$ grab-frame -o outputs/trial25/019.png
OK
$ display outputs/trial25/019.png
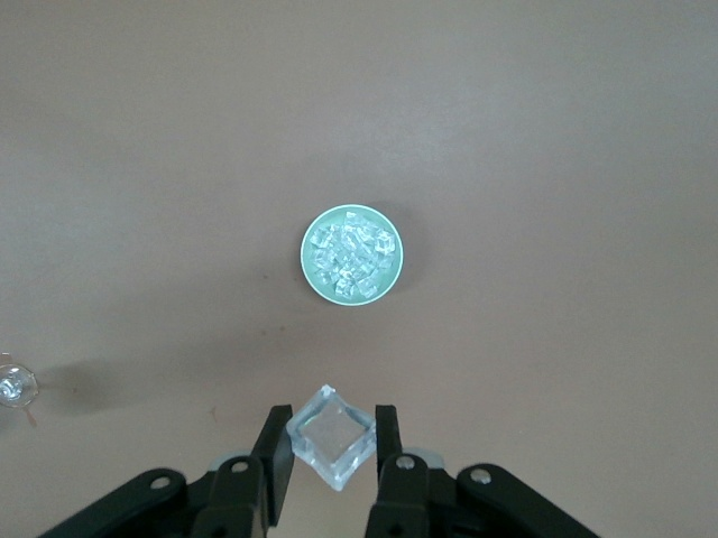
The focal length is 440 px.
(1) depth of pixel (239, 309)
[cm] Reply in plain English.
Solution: The camera is 63.4 centimeters from pixel (239, 309).
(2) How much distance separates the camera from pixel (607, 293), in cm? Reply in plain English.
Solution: About 63.3 centimeters.
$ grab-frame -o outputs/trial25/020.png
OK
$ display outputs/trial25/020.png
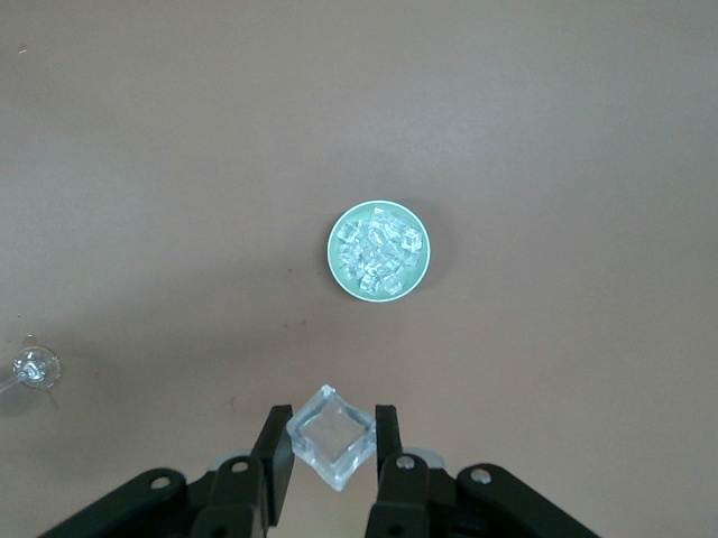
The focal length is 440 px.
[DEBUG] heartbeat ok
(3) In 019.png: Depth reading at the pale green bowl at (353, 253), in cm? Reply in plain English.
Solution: 58.8 centimeters.
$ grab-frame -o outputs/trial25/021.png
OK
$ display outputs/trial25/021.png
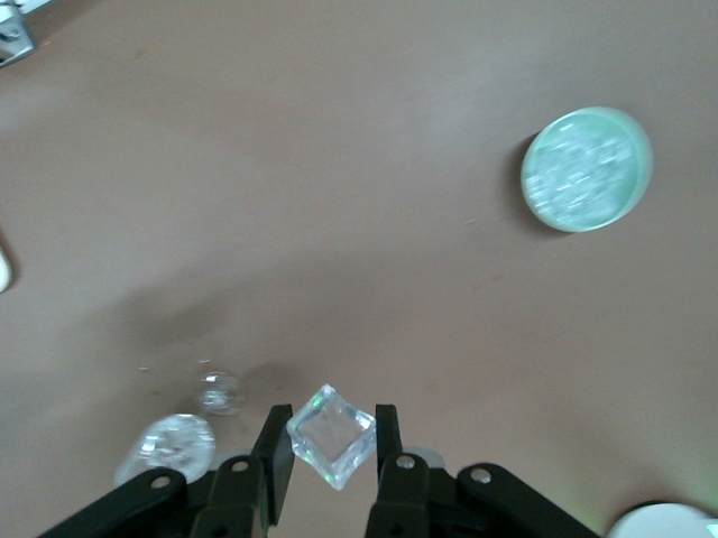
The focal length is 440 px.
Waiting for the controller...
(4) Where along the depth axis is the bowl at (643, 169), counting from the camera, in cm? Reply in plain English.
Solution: 48.1 centimeters, roughly.
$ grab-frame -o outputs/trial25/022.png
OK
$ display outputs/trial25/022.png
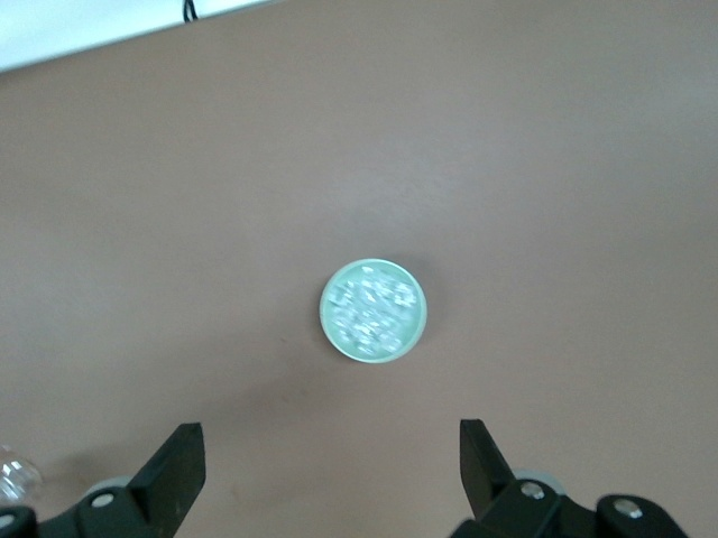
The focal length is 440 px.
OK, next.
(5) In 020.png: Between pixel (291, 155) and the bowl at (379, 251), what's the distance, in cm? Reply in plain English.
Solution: Roughly 18.0 centimeters in a straight line.
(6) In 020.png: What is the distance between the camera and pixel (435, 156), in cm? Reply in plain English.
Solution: 59.2 centimeters or so.
